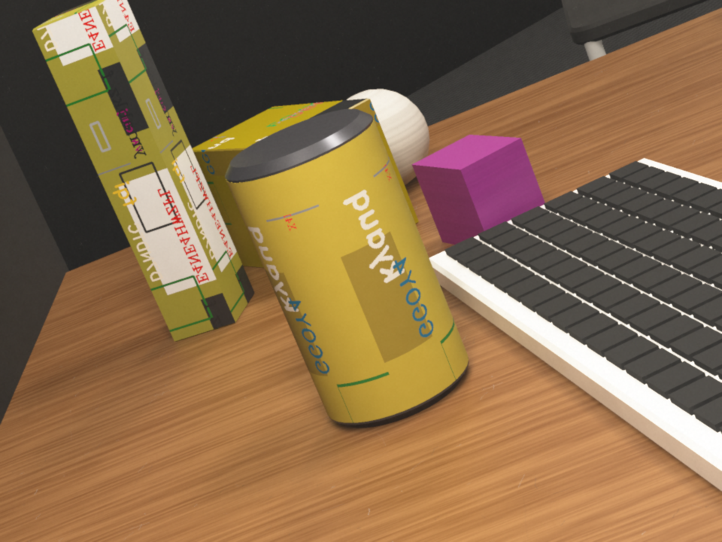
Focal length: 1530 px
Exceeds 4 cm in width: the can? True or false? true
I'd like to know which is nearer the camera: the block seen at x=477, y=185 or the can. can
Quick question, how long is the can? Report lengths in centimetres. 13.3
